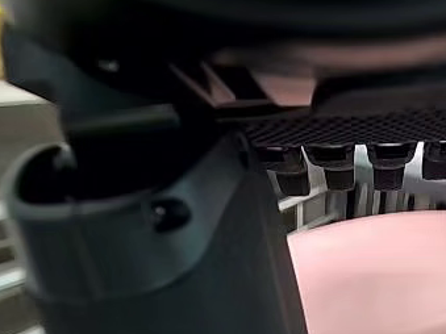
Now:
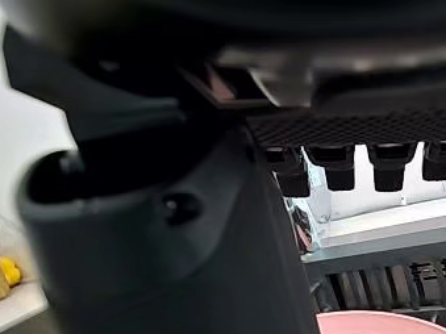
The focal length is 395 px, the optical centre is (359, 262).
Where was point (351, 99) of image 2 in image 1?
on the gripper
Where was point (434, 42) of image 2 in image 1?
on the gripper
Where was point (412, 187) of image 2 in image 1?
out of view
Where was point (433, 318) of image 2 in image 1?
hidden
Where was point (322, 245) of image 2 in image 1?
hidden
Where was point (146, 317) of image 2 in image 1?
on the gripper
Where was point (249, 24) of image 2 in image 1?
on the gripper
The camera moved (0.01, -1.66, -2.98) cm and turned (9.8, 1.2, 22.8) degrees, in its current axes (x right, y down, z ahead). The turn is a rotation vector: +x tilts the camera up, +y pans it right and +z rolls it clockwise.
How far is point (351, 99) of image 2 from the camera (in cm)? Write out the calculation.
Same point in image 1: it moves with the camera, so can't triangulate
Depth ≈ 6.0 cm
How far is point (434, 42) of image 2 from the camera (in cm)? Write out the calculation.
Same point in image 1: it moves with the camera, so can't triangulate
Depth ≈ 5.0 cm
